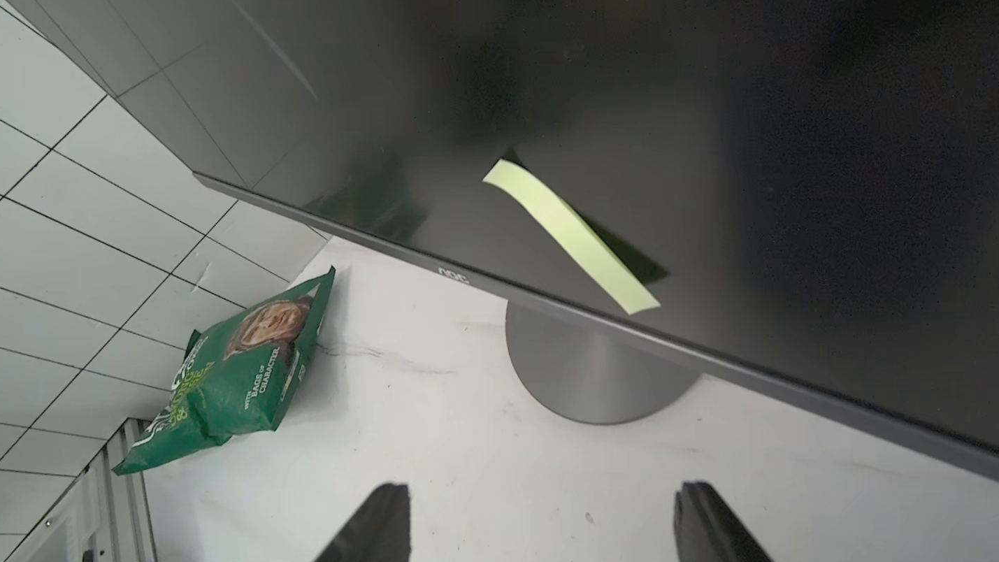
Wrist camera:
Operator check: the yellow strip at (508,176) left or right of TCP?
left
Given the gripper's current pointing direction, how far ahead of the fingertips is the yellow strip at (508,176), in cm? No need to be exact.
10
